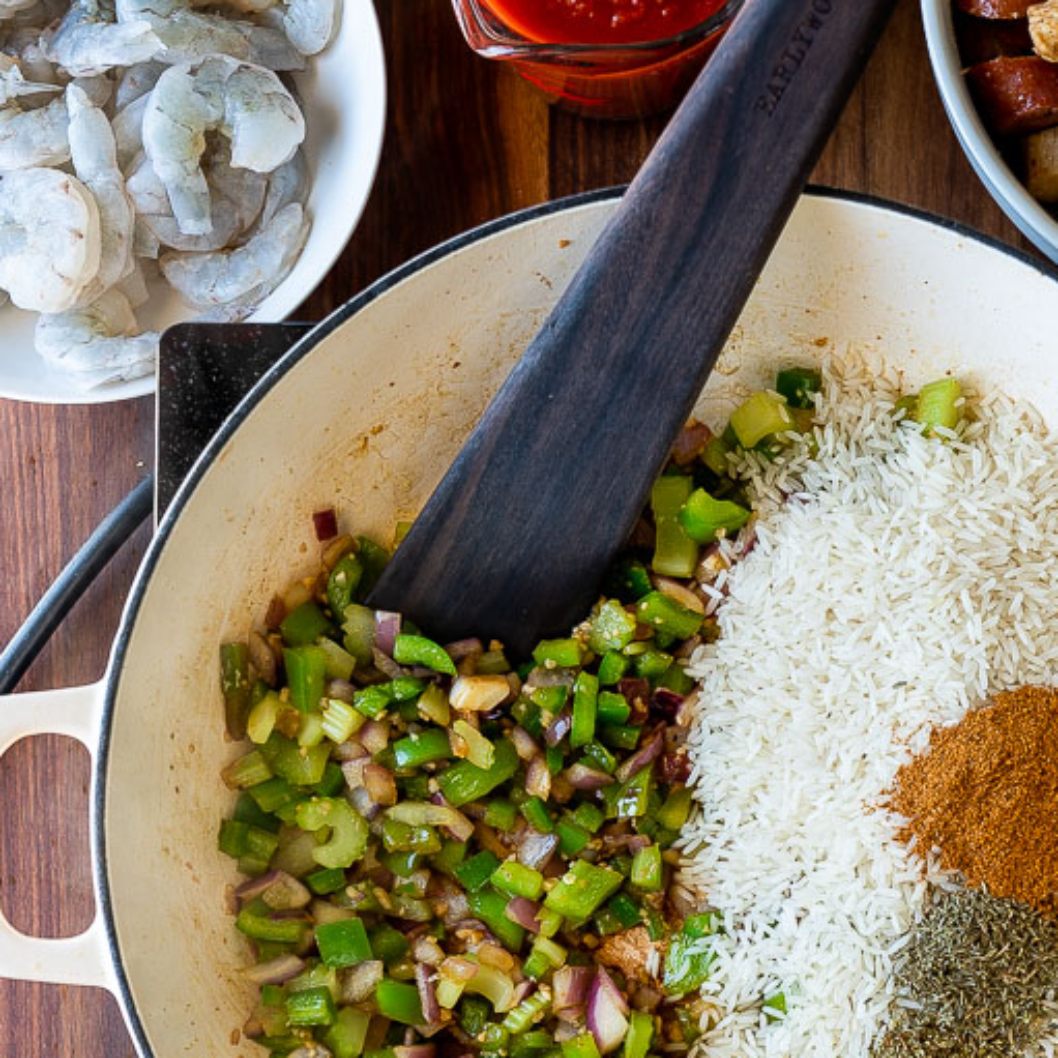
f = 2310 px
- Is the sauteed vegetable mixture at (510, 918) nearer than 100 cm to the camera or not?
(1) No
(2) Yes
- (2) Yes
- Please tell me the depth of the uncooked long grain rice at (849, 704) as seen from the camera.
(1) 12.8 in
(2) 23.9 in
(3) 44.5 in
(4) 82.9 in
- (2) 23.9 in
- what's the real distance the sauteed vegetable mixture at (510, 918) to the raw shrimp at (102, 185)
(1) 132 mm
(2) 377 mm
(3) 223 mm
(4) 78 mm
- (3) 223 mm
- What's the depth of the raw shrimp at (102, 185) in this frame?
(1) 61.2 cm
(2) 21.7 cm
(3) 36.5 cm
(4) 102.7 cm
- (1) 61.2 cm
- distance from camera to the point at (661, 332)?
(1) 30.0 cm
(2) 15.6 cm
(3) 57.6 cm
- (3) 57.6 cm
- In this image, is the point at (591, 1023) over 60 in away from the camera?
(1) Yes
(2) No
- (2) No
